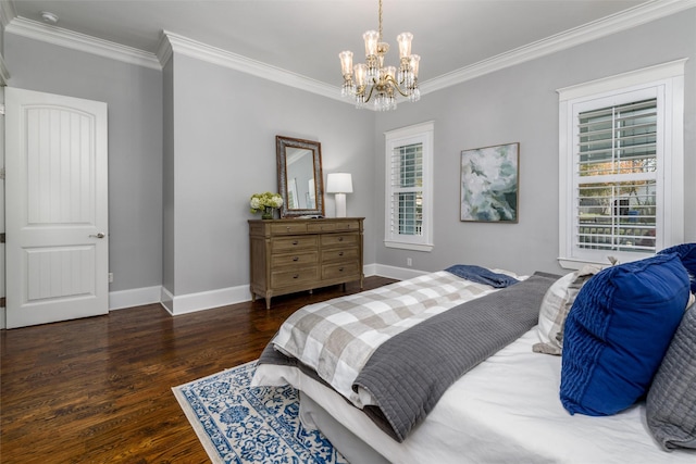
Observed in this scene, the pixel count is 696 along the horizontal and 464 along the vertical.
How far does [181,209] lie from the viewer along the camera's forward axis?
3600mm

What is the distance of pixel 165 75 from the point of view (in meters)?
3.79

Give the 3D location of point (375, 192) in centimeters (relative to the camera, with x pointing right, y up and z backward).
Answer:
(45, 64, -546)

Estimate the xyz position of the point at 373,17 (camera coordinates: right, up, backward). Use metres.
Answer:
(0.23, 1.96, -3.07)

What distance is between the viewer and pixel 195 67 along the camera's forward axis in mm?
3623

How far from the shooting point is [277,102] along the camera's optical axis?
4.29 metres

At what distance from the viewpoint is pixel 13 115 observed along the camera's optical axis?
120 inches

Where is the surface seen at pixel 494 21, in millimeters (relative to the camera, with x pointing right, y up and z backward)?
(1379, 1989, -3168)

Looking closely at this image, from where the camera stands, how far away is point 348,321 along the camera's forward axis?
4.96 feet

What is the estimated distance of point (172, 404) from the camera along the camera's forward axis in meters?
1.89

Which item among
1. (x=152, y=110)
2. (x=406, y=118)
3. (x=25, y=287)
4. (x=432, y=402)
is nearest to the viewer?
(x=432, y=402)

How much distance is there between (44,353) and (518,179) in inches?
184

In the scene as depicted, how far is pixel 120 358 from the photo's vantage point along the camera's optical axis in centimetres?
249

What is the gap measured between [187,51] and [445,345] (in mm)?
3881

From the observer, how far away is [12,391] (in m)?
2.03

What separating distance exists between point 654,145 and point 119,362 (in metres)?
4.66

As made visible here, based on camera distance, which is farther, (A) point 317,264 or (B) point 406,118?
(B) point 406,118

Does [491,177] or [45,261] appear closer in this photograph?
[45,261]

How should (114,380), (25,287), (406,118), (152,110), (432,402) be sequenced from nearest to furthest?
(432,402) < (114,380) < (25,287) < (152,110) < (406,118)

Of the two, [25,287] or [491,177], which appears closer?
[25,287]

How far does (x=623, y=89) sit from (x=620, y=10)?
68 cm

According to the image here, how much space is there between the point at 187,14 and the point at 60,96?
148 cm

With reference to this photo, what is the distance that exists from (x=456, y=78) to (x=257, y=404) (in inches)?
167
